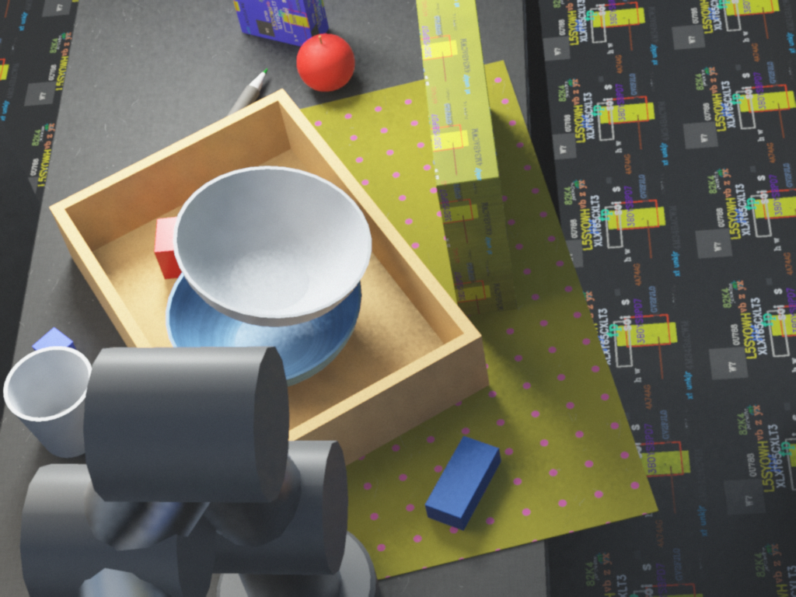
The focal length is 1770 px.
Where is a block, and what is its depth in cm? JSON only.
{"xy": [463, 483], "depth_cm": 153.0}
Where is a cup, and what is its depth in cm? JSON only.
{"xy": [50, 395], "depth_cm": 164.4}
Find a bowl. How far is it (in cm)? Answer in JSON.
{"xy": [271, 245], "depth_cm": 167.5}
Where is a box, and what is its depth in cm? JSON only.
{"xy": [466, 156], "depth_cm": 153.8}
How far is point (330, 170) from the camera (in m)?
1.715
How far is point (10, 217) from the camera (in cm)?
222.5
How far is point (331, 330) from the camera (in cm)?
166.2
